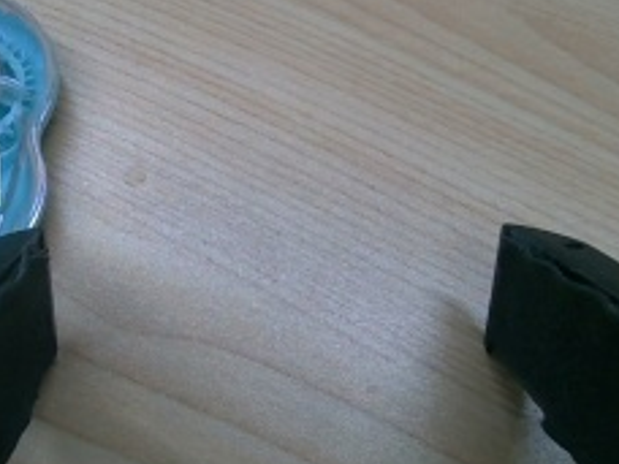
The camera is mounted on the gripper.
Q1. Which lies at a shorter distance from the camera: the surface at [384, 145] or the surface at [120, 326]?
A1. the surface at [120, 326]

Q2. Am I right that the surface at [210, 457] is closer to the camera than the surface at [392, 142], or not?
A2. yes

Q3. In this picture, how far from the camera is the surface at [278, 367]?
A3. 10.2 cm

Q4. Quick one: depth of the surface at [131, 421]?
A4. 9.4 cm

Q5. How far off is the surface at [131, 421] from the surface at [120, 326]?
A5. 1.7 cm

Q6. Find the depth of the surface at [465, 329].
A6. 11.1 cm

